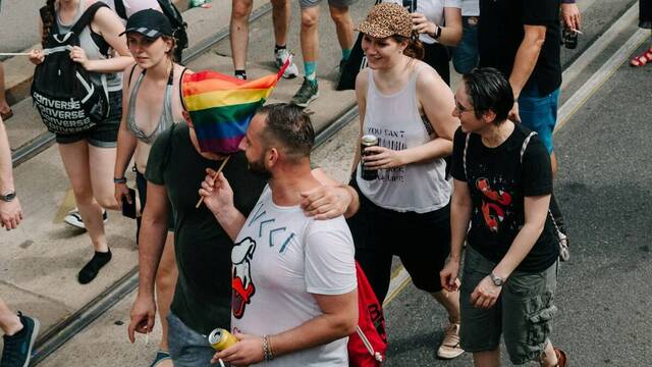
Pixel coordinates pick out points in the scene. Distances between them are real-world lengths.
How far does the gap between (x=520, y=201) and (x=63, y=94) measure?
112 inches

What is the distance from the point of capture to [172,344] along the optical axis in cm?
453

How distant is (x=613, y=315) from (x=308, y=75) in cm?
356

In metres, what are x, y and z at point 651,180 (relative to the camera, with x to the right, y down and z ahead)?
(2.27, -0.02, 7.25)

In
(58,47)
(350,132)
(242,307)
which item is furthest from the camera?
(350,132)

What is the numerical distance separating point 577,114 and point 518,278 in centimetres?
395

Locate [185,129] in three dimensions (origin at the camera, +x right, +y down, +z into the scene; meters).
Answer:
(-0.58, -0.22, 4.34)

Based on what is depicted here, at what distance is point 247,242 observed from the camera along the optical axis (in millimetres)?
3895

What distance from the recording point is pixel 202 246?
4.30 meters

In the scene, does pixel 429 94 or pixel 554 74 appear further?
pixel 554 74

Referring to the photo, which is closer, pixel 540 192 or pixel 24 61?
pixel 540 192

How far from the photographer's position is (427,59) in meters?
6.15

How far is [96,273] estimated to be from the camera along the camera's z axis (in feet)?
21.3

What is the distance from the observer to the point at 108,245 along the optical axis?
6820 millimetres

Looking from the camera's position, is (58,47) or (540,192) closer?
(540,192)

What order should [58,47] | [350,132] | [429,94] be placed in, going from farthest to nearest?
1. [350,132]
2. [58,47]
3. [429,94]

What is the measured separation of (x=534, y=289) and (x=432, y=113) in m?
0.95

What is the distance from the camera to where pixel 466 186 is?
15.4 feet

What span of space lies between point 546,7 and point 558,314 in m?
1.72

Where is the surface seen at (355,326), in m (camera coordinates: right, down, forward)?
(0.11, 0.52, 3.80)

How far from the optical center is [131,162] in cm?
784

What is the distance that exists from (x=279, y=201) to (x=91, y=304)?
2.78 metres

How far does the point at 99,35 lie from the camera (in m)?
6.03
